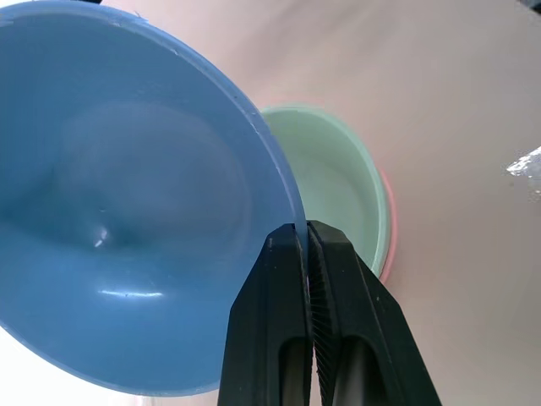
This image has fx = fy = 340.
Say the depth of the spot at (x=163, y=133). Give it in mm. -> 123 mm
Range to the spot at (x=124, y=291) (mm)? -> 157 mm
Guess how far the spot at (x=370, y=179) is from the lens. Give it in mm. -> 193 mm
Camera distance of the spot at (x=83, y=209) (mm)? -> 152 mm
